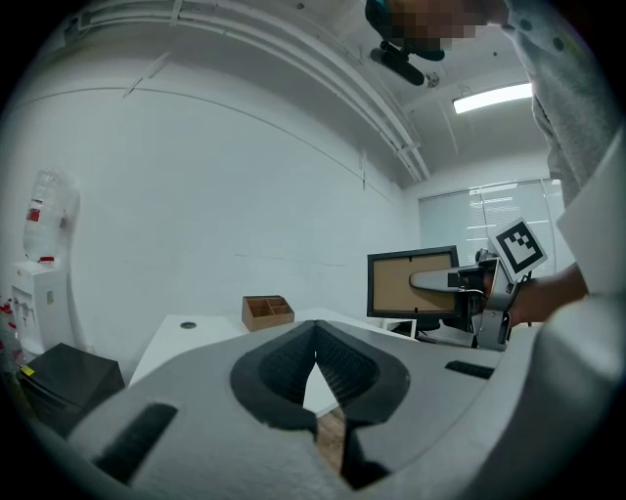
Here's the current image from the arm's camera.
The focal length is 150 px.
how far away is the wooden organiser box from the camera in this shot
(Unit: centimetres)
63.0
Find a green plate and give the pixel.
Not found.
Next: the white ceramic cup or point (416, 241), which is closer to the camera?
No white ceramic cup in view.
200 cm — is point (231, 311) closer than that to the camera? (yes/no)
Yes.
